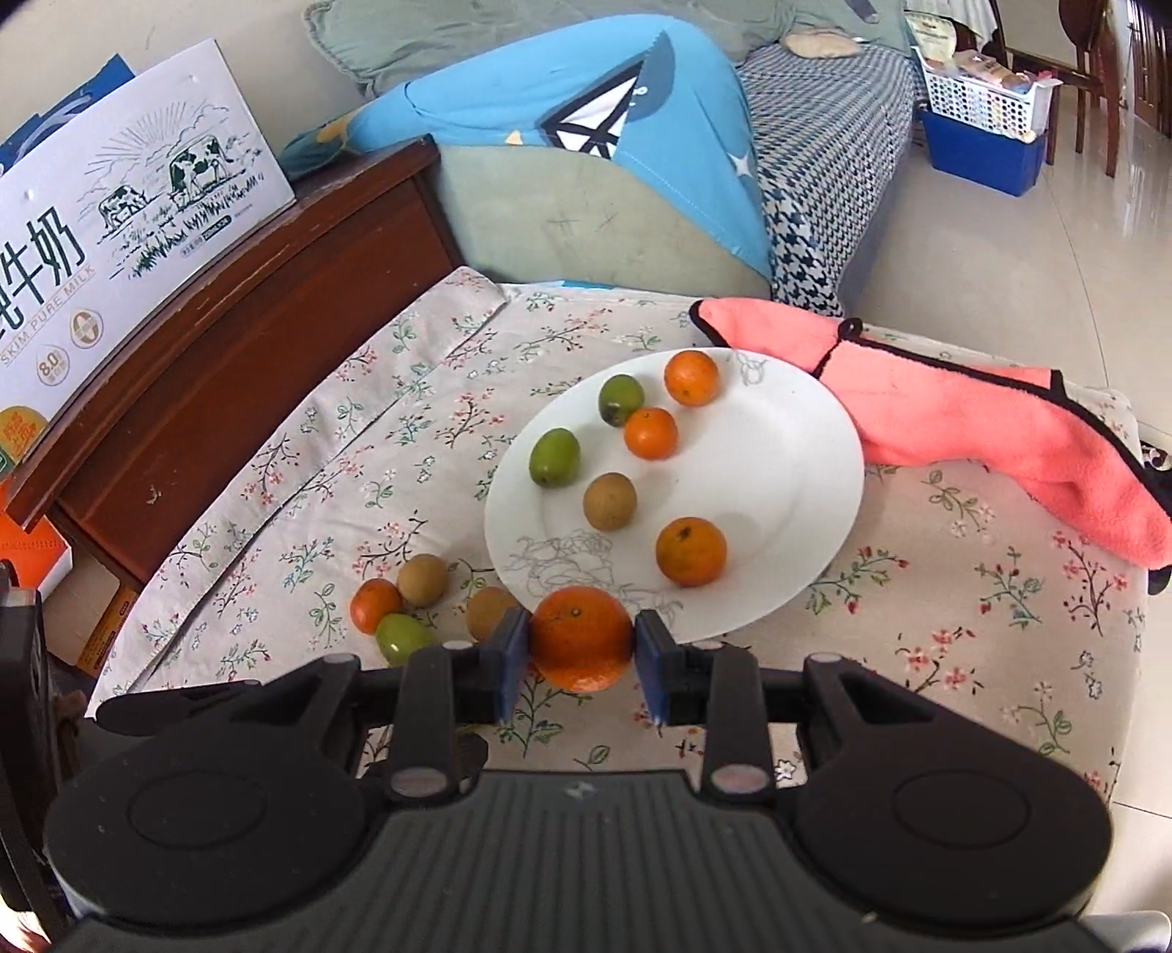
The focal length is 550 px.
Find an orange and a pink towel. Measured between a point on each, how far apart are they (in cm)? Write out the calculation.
Orange: pixel (581, 638), depth ≈ 12.5 cm
Pink towel: pixel (989, 418), depth ≈ 21.2 cm
Difference across the image ≈ 21.6 cm
Depth difference = 21.2 − 12.5 = 8.7 cm
Straight-line distance = √(difference across the image² + depth difference²) = √(21.6² + 8.7²) = 23.3 cm
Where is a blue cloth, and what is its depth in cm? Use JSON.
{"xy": [587, 133], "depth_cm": 35.4}
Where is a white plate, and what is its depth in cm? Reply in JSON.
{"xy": [792, 470], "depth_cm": 26.5}
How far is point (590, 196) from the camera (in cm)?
40.6
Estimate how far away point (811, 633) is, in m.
0.22
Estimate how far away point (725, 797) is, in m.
0.06
